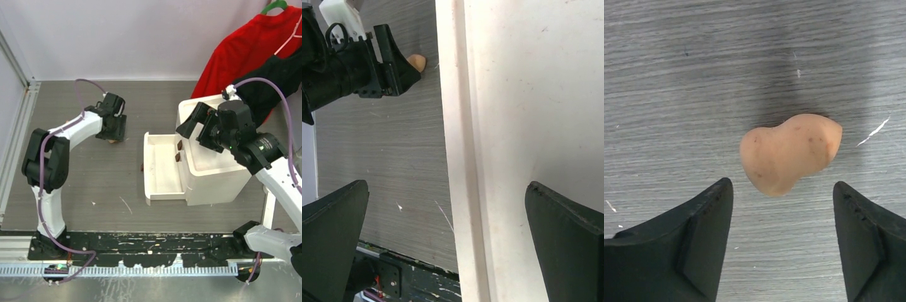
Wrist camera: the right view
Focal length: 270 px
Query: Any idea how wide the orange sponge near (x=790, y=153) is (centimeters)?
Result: approx. 3.0 cm
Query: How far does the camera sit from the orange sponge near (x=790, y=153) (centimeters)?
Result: approx. 13.3 cm
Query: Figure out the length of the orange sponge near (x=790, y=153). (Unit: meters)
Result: approx. 0.052 m
